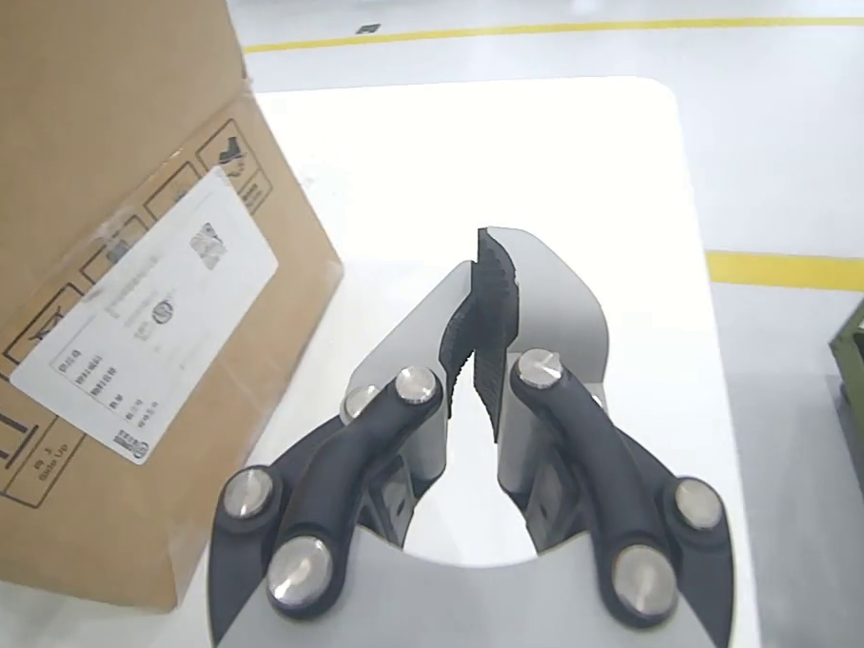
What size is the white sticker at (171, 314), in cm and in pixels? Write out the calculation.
Physical size ≈ 13.2 cm
Opposite edges: (71, 424), (255, 225)
Apparent size = √((255 − 71)² + (424 − 225)²) = 271 px
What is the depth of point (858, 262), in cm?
103.9
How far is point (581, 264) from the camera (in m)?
0.35
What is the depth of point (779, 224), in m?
1.15
